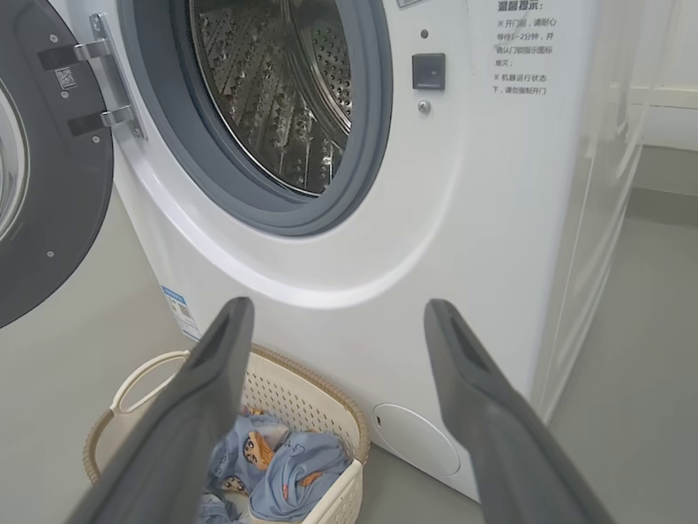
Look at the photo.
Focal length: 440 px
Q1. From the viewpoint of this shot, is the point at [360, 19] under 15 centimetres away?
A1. nope

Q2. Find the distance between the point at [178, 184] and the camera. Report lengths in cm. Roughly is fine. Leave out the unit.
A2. 52

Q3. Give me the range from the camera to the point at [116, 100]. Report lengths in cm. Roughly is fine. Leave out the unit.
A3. 47

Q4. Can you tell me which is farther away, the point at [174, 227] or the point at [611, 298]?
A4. point at [611, 298]

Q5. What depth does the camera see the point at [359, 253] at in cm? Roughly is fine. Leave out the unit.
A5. 39

